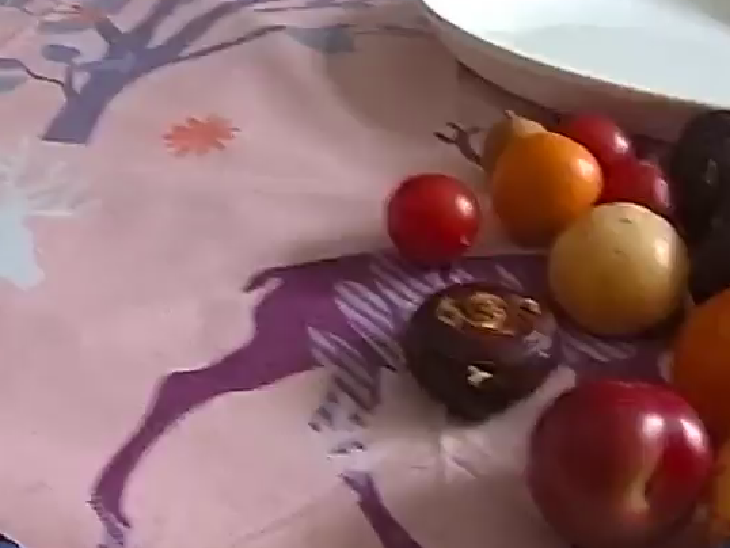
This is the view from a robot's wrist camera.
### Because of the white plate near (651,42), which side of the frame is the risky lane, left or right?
right

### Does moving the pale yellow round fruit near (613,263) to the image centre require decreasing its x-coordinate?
yes

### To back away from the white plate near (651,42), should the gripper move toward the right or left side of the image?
left

